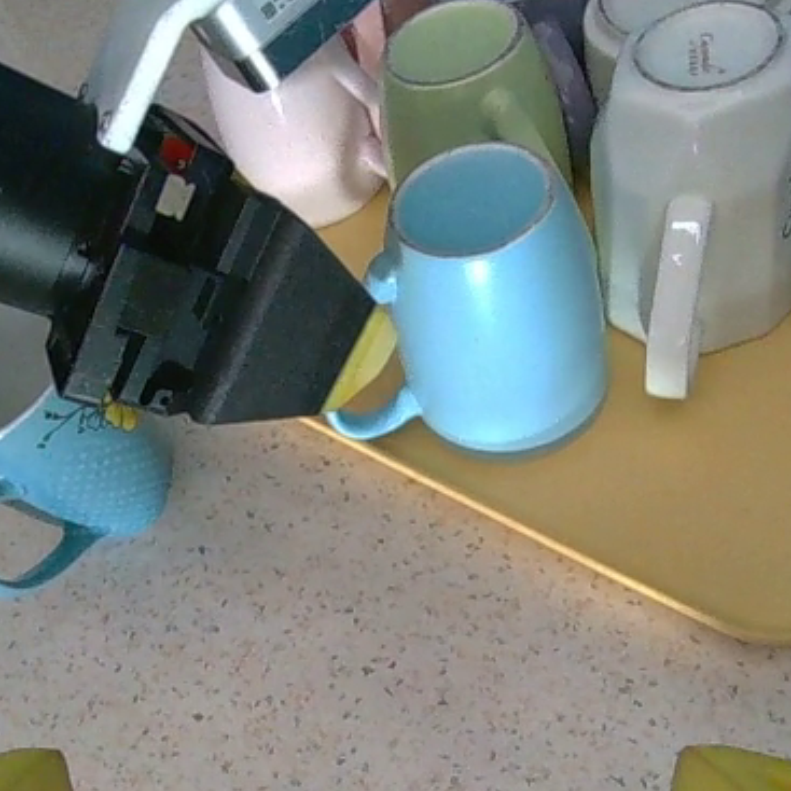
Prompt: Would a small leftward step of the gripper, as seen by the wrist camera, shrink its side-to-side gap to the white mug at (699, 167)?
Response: no

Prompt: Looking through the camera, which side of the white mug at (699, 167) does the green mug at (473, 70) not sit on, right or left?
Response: right

